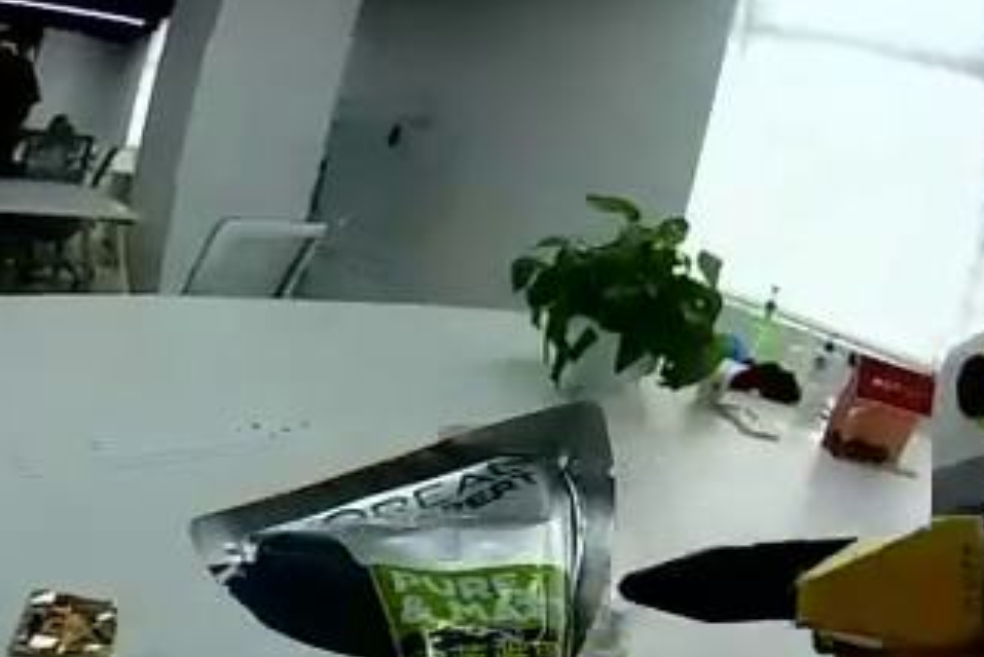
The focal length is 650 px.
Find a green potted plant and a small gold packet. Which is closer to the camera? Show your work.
Green potted plant: at (633, 288), depth ≈ 100.2 cm
Small gold packet: at (66, 627), depth ≈ 30.3 cm
Depths: 30.3 < 100.2
Closer: small gold packet
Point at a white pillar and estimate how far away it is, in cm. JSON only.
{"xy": [257, 44], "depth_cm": 251.1}
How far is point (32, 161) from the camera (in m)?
2.808
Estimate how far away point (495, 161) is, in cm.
307.0
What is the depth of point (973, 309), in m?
1.923
